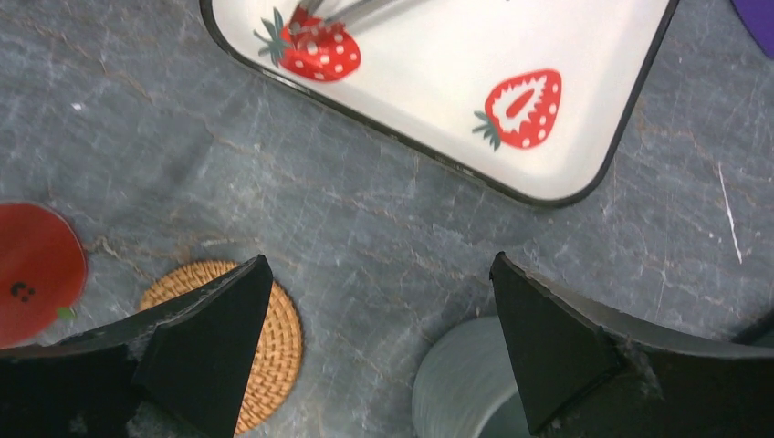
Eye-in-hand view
Prompt: how far is the brown coaster located at (280, 346) in front of gripper along the direction its pointing
Roughly is fine.
Response: The fingertips would draw even with the brown coaster located at (280, 346) after a forward move of 6 millimeters.

Prompt: What side-to-side motion aligns the claw with the brown coaster located at (280, 346)? Roughly is fine.
Response: The left-right offset of the brown coaster located at (280, 346) with respect to the end effector is 59 millimeters left.

Prompt: Is the red coaster located at (41, 251) on the gripper's right or left side?
Response: With respect to the fingers, the red coaster located at (41, 251) is located on the left.

Prompt: What's the camera's distance to the red coaster located at (41, 251)? Roughly is fine.
Response: The red coaster located at (41, 251) has a depth from the camera of 222 millimeters.

